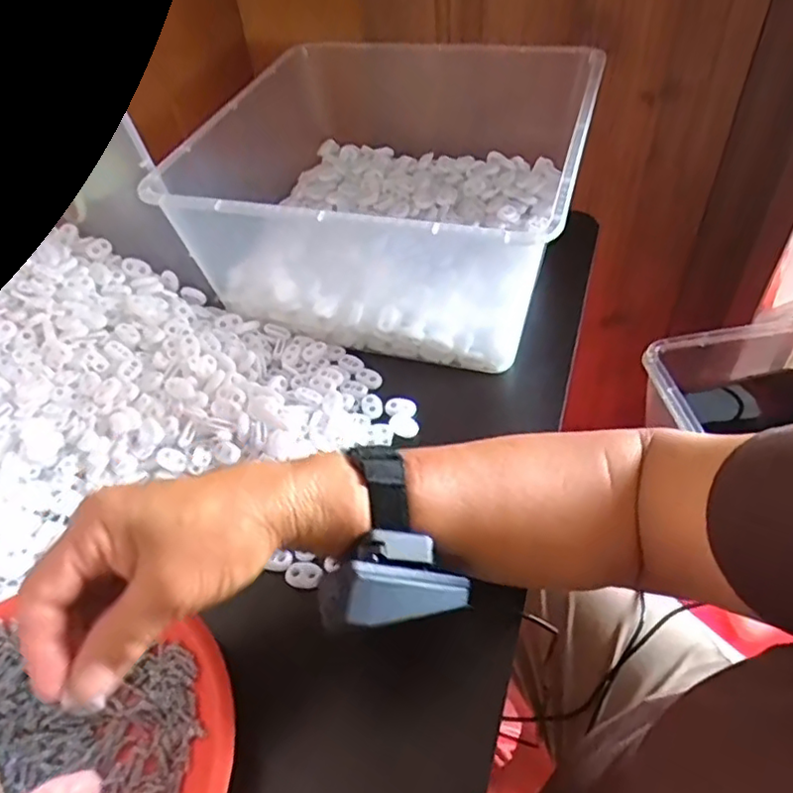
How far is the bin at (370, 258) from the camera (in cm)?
53.4
